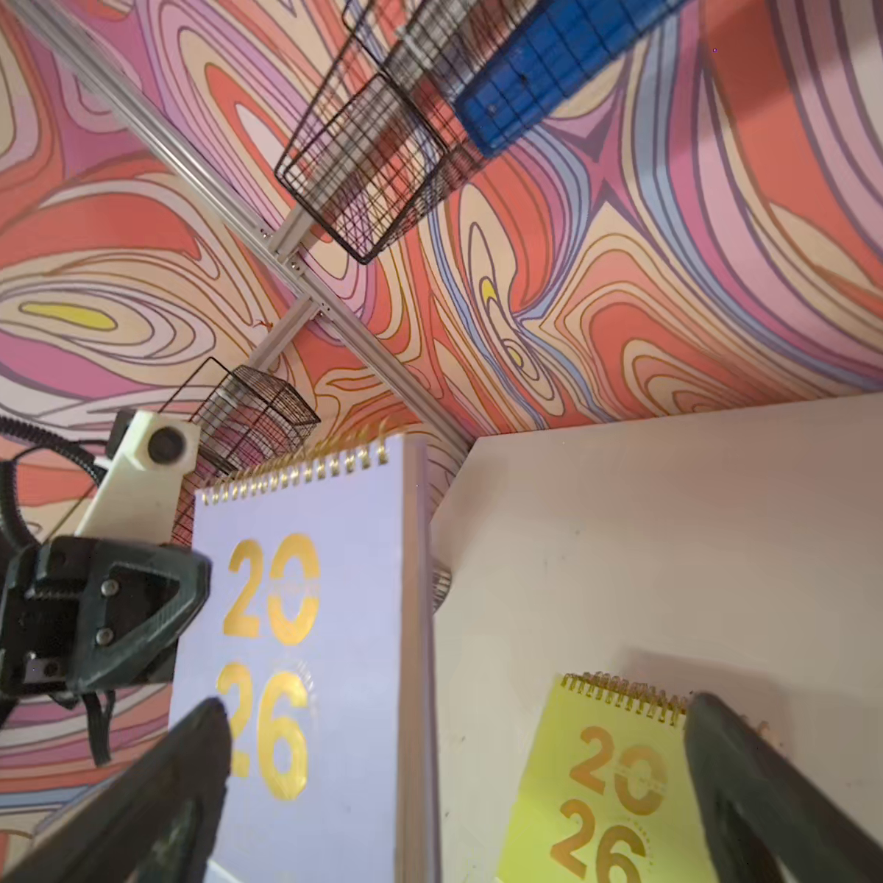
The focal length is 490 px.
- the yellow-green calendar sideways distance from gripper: right by 93 mm
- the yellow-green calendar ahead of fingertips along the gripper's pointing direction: 123 mm
